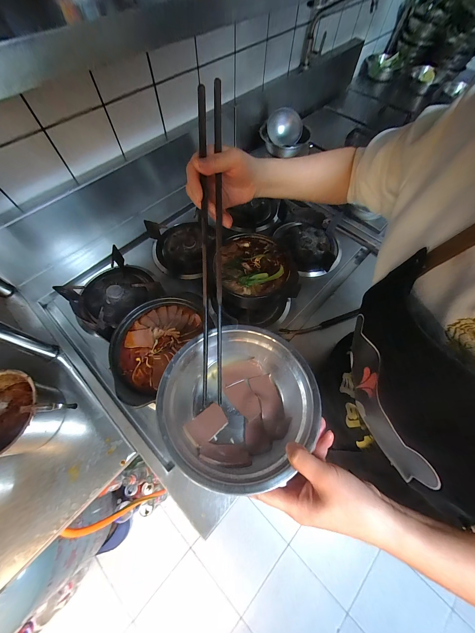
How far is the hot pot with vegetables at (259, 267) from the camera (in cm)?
52.4
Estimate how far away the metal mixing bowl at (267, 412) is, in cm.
30.3
